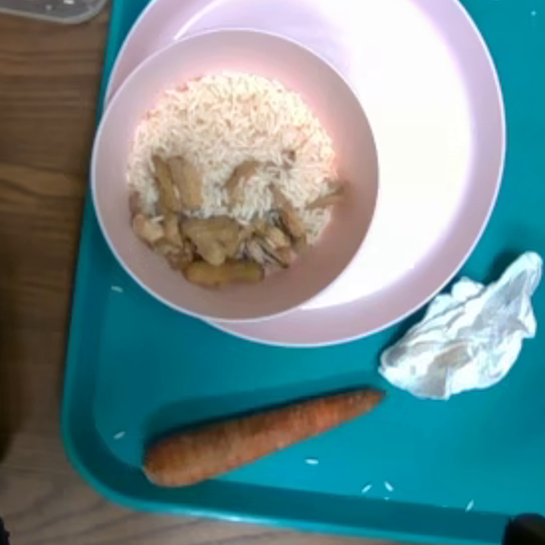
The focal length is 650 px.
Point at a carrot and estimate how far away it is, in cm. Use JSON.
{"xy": [189, 456], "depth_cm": 31.9}
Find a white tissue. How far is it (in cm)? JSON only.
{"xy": [456, 355], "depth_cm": 32.0}
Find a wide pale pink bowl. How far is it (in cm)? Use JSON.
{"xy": [221, 50], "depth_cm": 27.2}
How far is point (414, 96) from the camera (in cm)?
30.8
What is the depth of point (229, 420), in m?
0.335
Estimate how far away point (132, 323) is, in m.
0.325
